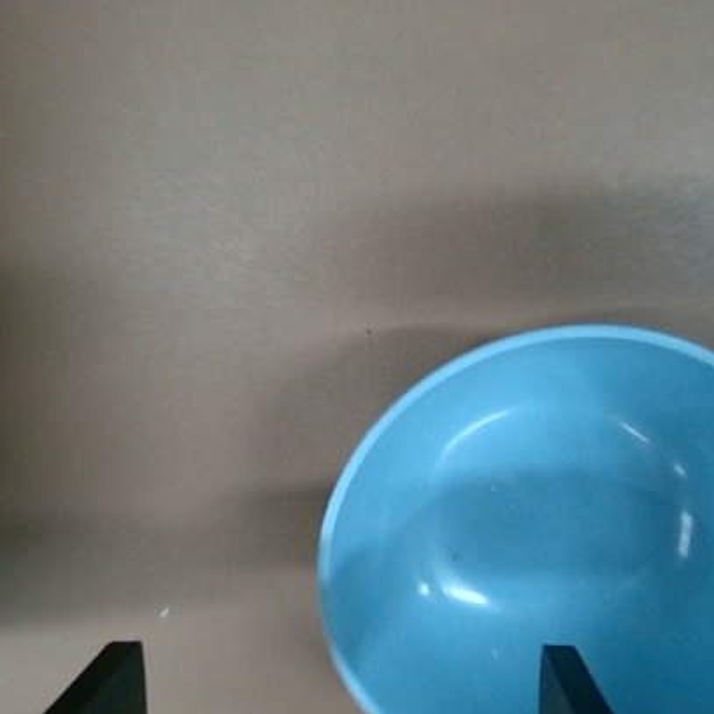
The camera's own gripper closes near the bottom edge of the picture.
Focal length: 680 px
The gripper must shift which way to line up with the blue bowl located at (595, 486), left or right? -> That's right.
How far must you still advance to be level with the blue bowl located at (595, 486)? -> Approximately 5.6 cm.
